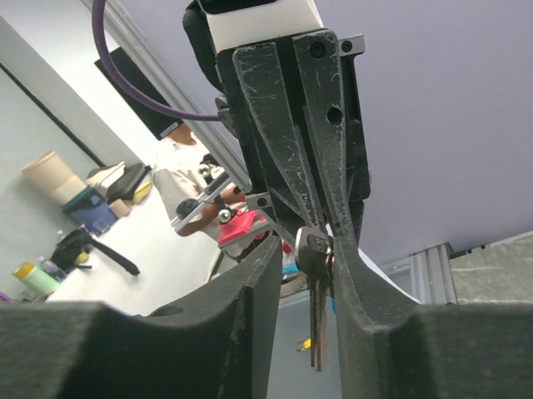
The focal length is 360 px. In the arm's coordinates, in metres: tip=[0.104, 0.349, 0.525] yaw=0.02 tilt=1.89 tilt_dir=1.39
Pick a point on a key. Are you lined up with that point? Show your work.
Key: pixel (312, 245)
Spot straight below the gripper: (316, 256)
Gap right in the image ≈ -0.001 m
Gap up in the image ≈ 0.006 m
Image right, in the arm's axes = (cos(yaw), sin(yaw)) = (cos(0.02), sin(0.02)) = (1.000, 0.020)
Image up, in the arm's axes = (-sin(yaw), cos(yaw)) = (-0.020, 1.000)
Move = gap right * image right + gap up * image up = -0.001 * (1.000, 0.020) + 0.006 * (-0.020, 1.000) = (-0.001, 0.006) m
Target = tip + move = (0.104, 0.349) + (-0.001, 0.006) = (0.103, 0.355) m
Distance to move = sqrt((-0.001)^2 + 0.006^2) = 0.006 m
Lined up (within 0.02 m)? 0.006 < 0.02, so yes
